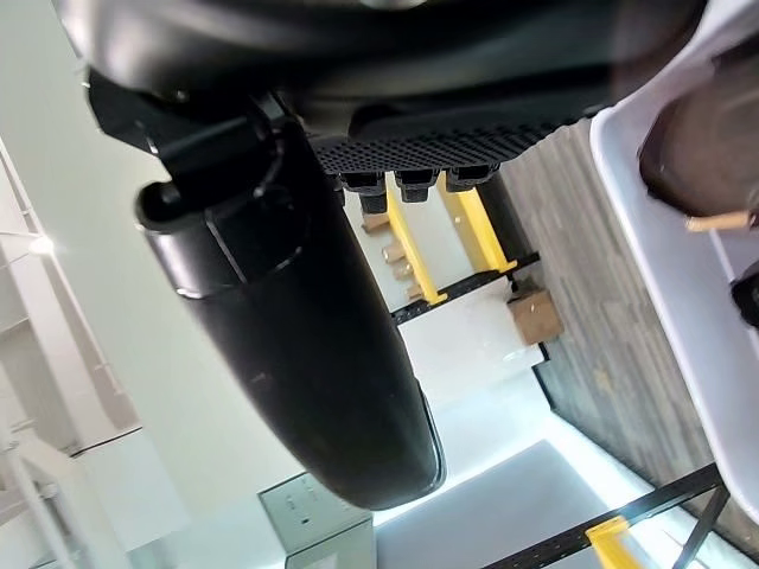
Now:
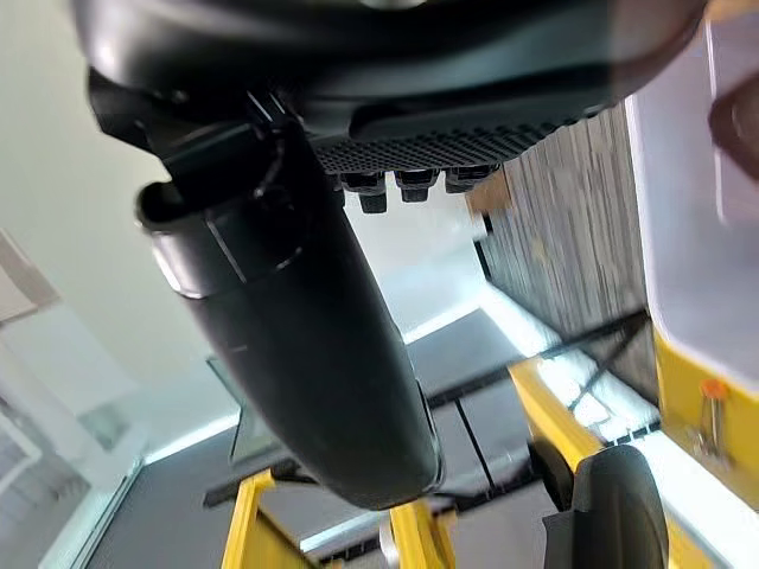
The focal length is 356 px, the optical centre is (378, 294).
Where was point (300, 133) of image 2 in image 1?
on the gripper
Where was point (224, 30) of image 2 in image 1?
on the gripper
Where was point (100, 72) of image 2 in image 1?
on the gripper
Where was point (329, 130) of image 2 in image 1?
on the gripper
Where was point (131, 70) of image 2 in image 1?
on the gripper
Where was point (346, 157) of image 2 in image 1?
on the gripper
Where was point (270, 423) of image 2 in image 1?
on the gripper
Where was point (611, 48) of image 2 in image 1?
on the gripper
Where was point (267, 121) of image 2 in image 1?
on the gripper
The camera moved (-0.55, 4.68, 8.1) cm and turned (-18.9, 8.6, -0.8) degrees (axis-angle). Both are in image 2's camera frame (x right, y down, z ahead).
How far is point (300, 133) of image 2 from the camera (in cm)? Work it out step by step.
Same point in image 1: it moves with the camera, so can't triangulate
Depth ≈ 6.0 cm
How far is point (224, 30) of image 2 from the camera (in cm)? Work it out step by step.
Same point in image 1: it moves with the camera, so can't triangulate
Depth ≈ 4.8 cm
